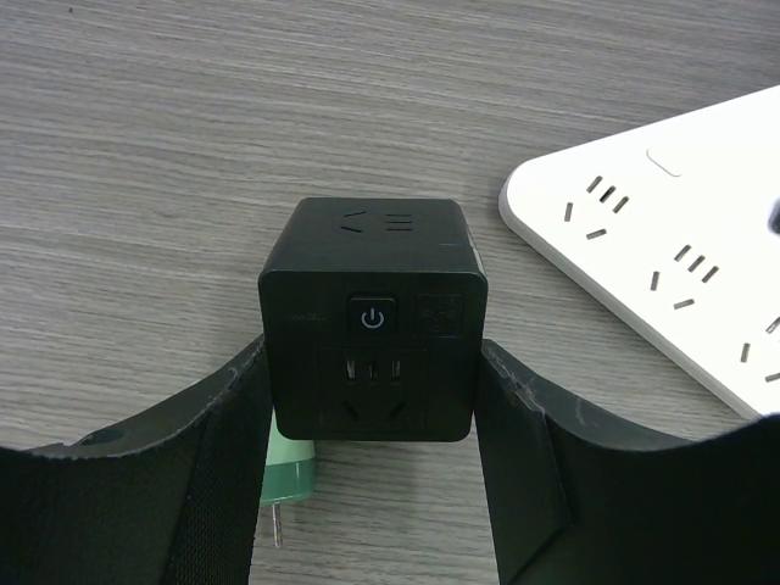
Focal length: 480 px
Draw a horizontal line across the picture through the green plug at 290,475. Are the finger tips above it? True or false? true
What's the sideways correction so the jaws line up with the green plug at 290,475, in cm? left 3.1
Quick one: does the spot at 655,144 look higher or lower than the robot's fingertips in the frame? higher
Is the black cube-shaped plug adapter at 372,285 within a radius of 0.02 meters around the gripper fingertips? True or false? false
